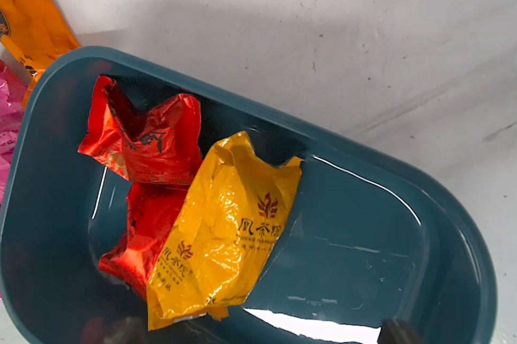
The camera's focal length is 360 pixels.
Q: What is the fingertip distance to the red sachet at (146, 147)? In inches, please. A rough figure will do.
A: 5 in from the fingertips.
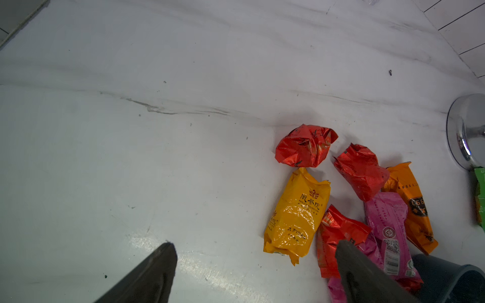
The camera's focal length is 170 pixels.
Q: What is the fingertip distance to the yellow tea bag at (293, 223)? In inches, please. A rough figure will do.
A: 5 in from the fingertips.
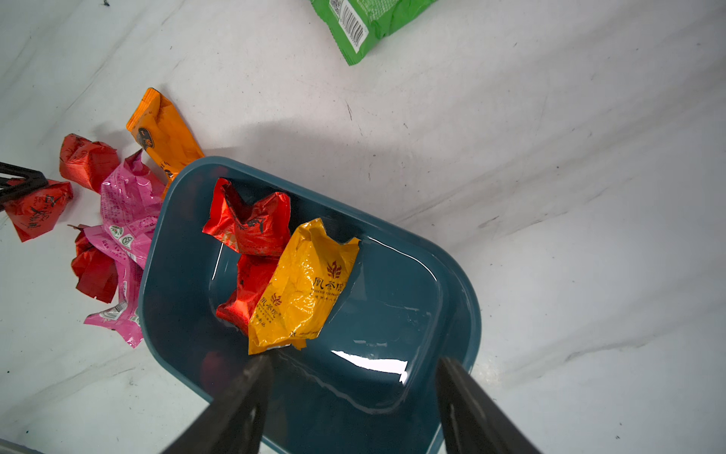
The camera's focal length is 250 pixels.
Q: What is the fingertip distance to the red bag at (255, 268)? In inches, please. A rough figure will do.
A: 6 in from the fingertips.
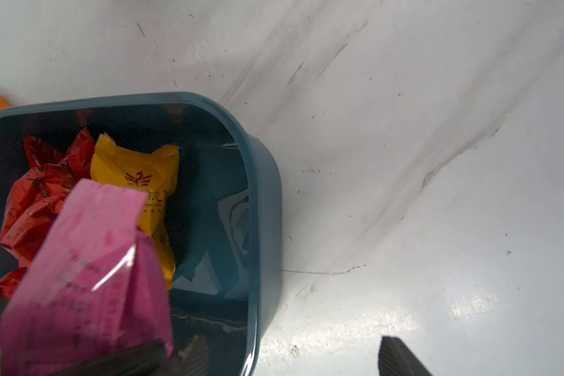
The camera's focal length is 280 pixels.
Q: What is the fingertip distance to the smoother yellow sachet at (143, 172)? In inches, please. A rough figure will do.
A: 6 in from the fingertips.
